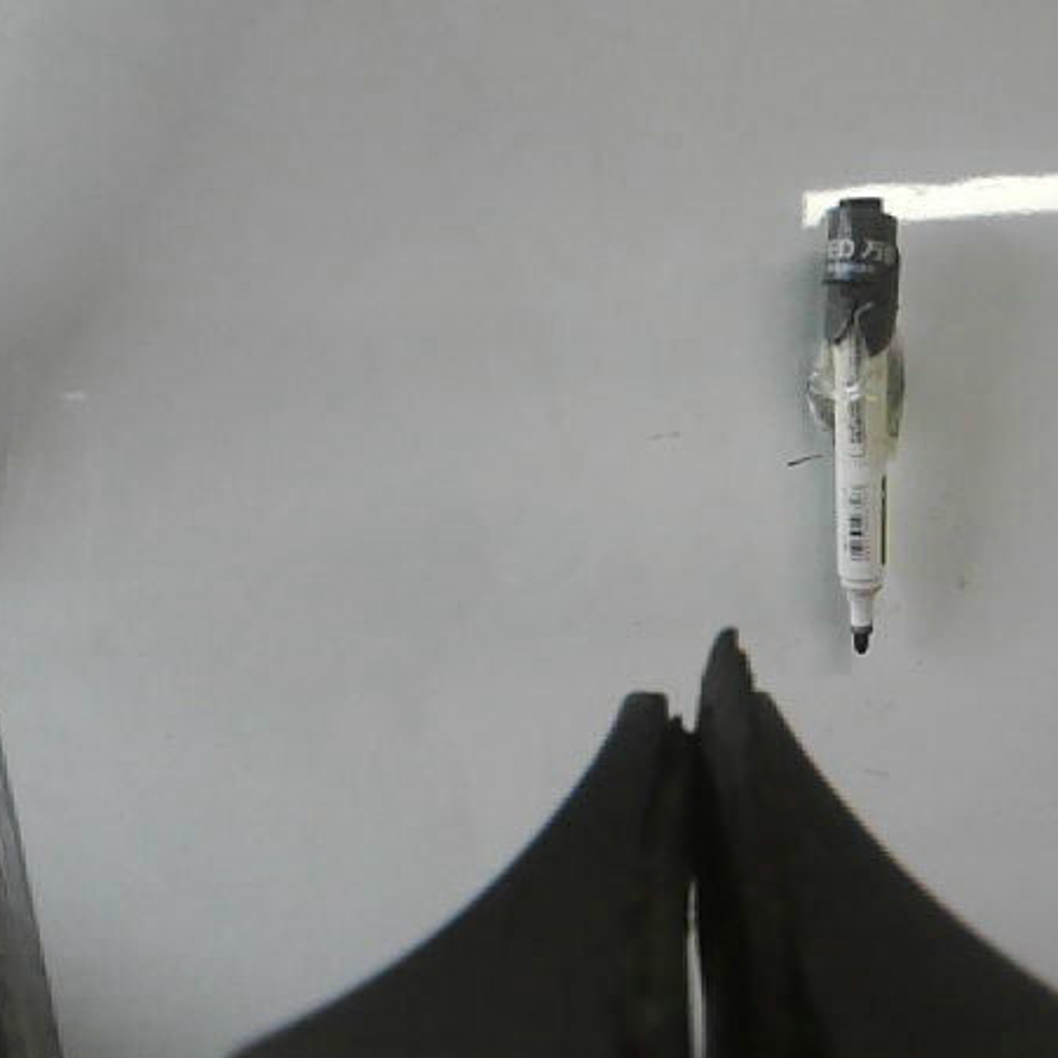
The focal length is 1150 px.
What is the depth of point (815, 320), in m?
0.353
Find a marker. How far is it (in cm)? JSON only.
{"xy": [855, 385], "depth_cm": 33.2}
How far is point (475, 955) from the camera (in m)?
0.070
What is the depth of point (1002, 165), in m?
0.341
